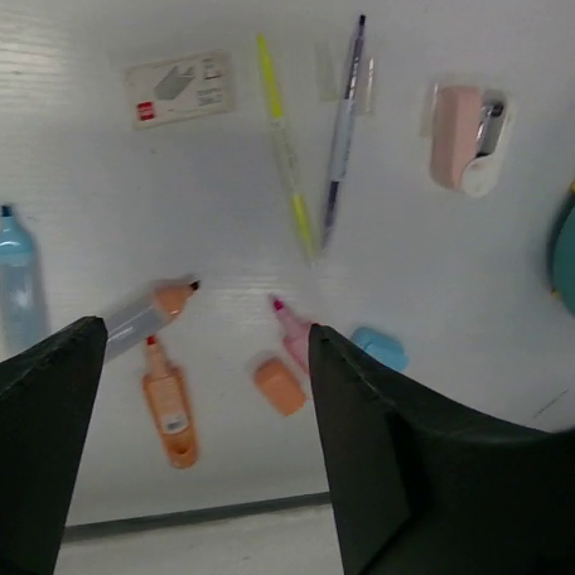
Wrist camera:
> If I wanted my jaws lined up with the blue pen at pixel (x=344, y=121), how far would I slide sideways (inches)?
3.1 to the right
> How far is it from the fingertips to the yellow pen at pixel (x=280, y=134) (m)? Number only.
0.178
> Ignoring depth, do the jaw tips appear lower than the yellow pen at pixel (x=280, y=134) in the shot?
yes
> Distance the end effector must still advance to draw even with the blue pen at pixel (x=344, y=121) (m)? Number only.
0.180
